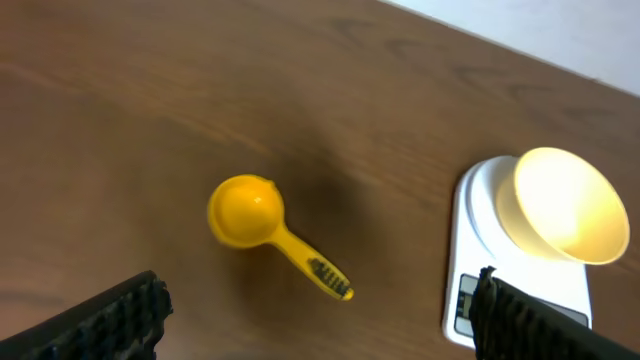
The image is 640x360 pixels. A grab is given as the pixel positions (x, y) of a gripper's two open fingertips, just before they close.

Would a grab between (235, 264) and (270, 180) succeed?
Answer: Yes

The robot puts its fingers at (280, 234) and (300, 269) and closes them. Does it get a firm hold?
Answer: No

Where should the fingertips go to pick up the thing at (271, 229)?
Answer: [[246, 266], [283, 186]]

